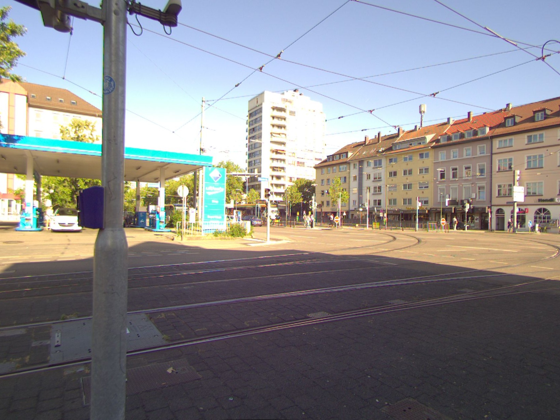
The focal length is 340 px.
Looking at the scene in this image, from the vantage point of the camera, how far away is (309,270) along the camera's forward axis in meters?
8.37

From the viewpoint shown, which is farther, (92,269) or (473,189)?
(473,189)

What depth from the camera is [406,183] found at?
73056 millimetres

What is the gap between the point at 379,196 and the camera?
7478 cm

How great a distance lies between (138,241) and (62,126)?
43994 millimetres

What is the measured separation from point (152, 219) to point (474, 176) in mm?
53473

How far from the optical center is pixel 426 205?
6581 cm

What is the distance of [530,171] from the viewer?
52.2 metres

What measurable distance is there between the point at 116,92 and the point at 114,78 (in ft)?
0.58

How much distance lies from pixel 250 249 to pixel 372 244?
602 cm

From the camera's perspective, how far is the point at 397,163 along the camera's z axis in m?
71.3

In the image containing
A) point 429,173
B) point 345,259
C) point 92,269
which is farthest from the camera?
point 429,173

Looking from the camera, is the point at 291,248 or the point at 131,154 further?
the point at 131,154

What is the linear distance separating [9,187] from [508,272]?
49.2 m

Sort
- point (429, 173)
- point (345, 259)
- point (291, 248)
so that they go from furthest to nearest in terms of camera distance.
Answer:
point (429, 173), point (291, 248), point (345, 259)

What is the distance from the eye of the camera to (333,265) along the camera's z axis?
9261mm

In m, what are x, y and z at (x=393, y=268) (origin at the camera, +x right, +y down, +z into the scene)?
(2.79, 1.41, 8.69)

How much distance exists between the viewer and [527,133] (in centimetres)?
5268

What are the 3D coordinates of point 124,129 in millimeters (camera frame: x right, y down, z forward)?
(-772, -384, 1672)

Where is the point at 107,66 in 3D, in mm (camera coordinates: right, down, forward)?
(-783, -624, 1522)

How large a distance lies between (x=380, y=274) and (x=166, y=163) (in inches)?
780

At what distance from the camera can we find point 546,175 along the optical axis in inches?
1993

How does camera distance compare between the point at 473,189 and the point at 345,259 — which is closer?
the point at 345,259
